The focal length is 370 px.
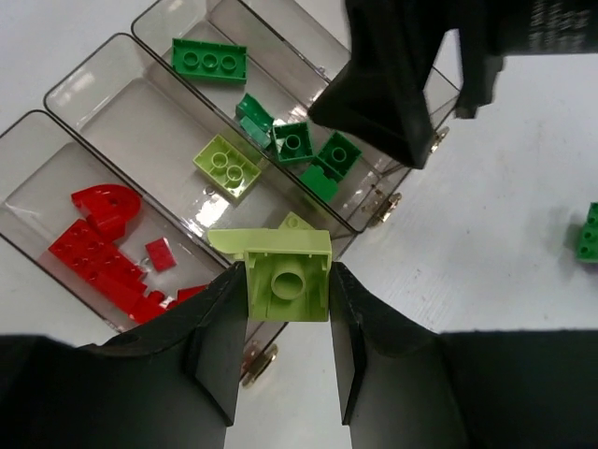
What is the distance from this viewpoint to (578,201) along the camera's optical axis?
40.2cm

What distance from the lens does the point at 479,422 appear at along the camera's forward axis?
0.031m

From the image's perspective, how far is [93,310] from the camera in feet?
0.784

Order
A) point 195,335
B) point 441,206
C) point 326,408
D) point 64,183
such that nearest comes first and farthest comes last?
point 195,335 → point 64,183 → point 326,408 → point 441,206

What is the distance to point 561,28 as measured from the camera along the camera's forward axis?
12.7 centimetres

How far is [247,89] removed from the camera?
333 mm

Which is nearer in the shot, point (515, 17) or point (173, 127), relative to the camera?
point (515, 17)

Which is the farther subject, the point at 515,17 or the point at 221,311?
the point at 515,17

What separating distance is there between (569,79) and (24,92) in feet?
1.809

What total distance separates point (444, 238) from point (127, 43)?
1.052ft

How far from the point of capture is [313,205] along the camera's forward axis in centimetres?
28.7

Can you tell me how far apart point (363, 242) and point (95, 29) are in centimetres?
30.0

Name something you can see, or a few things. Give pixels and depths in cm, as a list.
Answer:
- lime bin (131, 111): 31.0 cm

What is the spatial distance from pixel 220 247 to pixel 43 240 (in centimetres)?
14.3

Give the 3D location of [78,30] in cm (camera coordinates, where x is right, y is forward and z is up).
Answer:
(-19.0, 30.8, 17.0)

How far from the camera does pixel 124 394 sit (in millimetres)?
51

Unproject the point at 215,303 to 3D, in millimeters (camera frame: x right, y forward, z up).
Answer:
(-23, 98, -20)

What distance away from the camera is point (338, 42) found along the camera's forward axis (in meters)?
0.359
